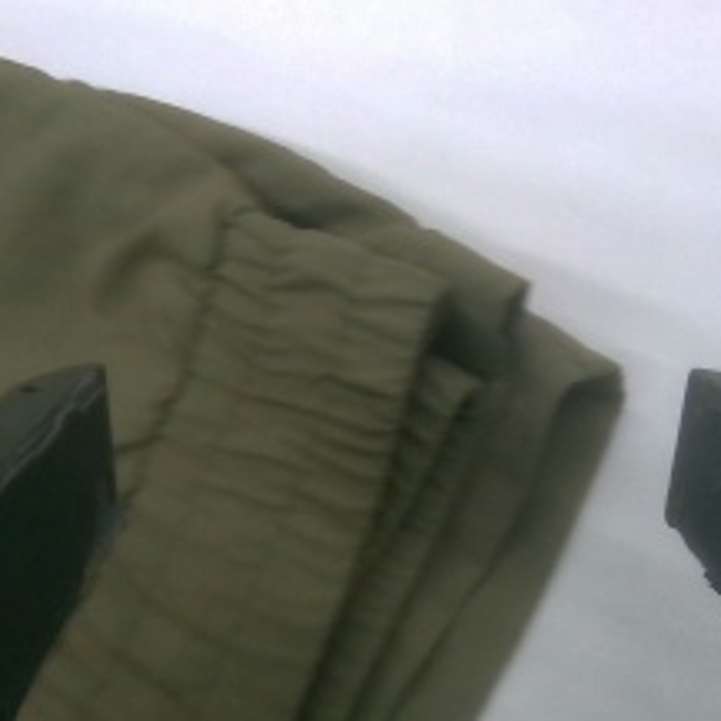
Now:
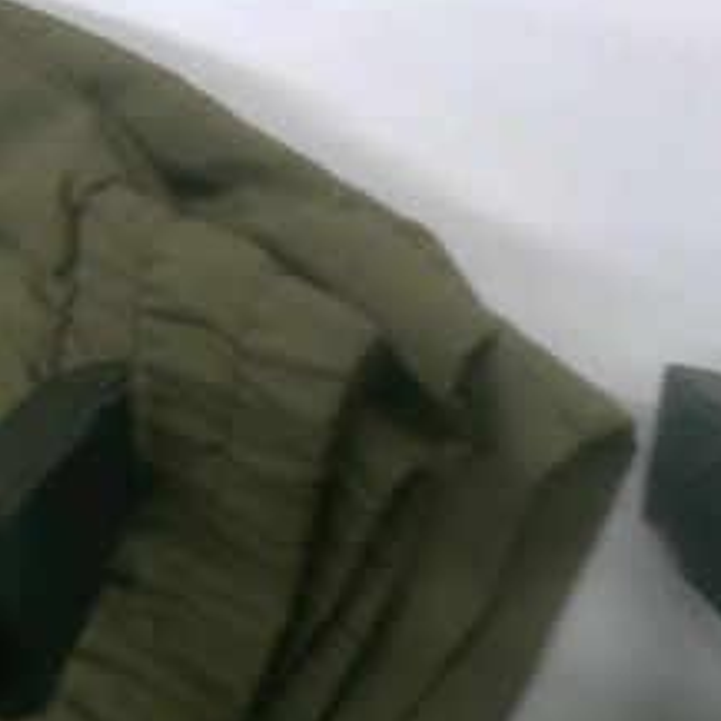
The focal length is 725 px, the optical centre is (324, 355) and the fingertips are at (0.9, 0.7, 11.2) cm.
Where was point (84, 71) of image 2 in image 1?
[221, 147]
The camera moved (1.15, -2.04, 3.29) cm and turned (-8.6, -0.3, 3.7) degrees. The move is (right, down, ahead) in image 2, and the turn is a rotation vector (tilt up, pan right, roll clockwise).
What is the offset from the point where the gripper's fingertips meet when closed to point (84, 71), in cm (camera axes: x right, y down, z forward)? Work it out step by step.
Same point in image 1: (221, 147)
Lens distortion: small
Without the rotation = (221, 147) rotated by (8.6, 0.3, -3.7) degrees = (202, 31)
Parallax in x = 202 − 84 = 118 px
Pixels from centre = 202 − 324 = -122 px
Depth = (focal length × move right − pixels from centre × move ahead) ÷ parallax = (725 × 1.15 − (-122) × 3.29) ÷ 118 = (833.75 − (-401.38)) ÷ 118 = 1235.13 ÷ 118 = 10.5 cm
Right of the camera = (x − centre x) × depth ÷ focal length = (84 − 324) × 10.5 ÷ 725 = -3.5 cm
Down from the camera = (y − centre y) × depth ÷ focal length = (71 − 355) × 10.5 ÷ 725 = -4.1 cm
Offset = (right, down, depth) − fingertips = (-3.5, -4.1, 10.5) − (0.9, 0.7, 11.2) = (-4.4, -4.8, -0.7) cm
Between the fingers? no
